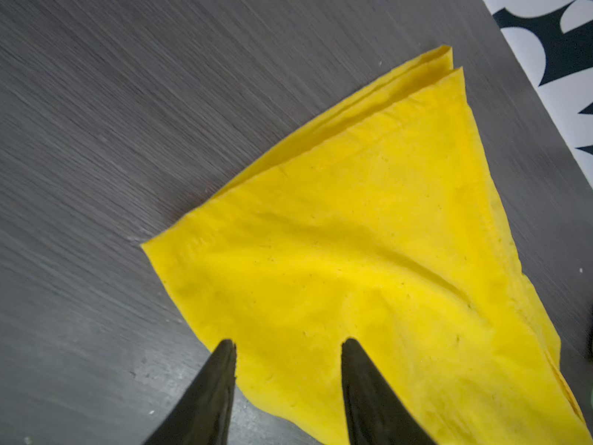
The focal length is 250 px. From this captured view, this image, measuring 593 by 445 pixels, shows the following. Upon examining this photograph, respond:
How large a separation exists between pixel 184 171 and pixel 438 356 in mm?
299

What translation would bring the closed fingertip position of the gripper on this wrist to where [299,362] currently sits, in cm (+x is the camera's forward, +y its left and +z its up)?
(11.3, -0.7, -5.9)

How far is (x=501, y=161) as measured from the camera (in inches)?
12.38

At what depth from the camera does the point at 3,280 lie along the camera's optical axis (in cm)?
14.1

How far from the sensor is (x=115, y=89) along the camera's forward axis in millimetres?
156

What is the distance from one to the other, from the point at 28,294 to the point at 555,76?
59.0 cm

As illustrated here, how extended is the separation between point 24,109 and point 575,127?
62.7 centimetres

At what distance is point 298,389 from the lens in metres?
0.208

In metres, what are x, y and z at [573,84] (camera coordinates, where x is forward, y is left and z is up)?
(0.340, -0.365, 0.171)

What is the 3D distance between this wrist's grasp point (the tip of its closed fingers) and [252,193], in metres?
0.120

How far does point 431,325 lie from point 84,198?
0.318 metres

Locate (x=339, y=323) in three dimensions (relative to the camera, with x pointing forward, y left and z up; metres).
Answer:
(0.223, -0.037, -0.082)

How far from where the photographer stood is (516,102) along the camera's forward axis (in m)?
0.320

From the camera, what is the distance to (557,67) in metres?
0.333

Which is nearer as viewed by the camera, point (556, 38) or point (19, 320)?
point (19, 320)

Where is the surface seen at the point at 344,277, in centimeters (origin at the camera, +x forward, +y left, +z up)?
(22.1, -4.1, -4.4)

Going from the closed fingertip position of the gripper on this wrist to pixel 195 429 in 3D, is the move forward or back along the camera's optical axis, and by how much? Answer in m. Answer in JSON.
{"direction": "back", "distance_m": 0.037}

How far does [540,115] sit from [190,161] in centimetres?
44.2

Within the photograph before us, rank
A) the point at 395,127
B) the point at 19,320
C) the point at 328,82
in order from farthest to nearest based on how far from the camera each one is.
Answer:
the point at 395,127 → the point at 328,82 → the point at 19,320

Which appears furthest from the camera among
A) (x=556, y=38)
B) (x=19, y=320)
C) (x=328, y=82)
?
(x=556, y=38)

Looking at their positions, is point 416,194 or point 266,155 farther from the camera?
point 416,194

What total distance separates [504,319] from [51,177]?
433 millimetres

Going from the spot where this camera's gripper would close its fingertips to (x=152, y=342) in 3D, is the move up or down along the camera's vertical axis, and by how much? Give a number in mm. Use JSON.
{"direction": "down", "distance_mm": 32}

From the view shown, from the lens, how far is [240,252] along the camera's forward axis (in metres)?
0.186

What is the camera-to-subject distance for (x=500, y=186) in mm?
316

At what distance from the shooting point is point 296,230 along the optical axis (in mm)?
204

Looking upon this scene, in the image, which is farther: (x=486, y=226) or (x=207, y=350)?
(x=486, y=226)
